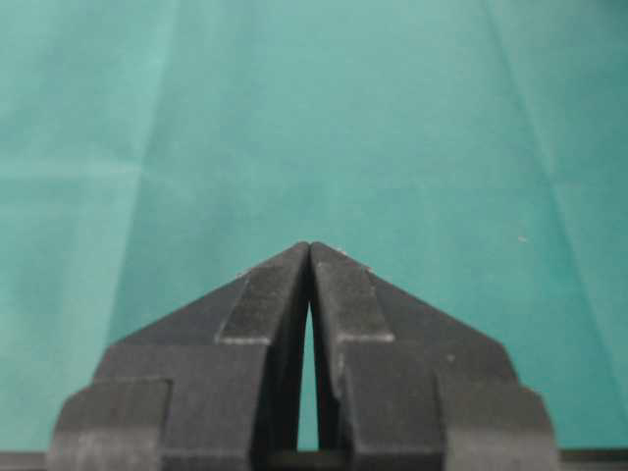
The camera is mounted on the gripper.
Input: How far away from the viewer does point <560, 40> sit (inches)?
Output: Around 18.9 inches
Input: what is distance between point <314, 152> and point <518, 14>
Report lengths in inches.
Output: Around 9.0 inches
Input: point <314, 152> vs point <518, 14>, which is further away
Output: Point <518, 14>
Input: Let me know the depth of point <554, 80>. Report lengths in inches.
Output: Around 17.7 inches
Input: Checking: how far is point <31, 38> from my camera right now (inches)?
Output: Around 18.5 inches
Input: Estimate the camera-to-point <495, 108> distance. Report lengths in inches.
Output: Around 16.9 inches
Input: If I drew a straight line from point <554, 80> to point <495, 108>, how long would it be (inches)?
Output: Around 2.2 inches
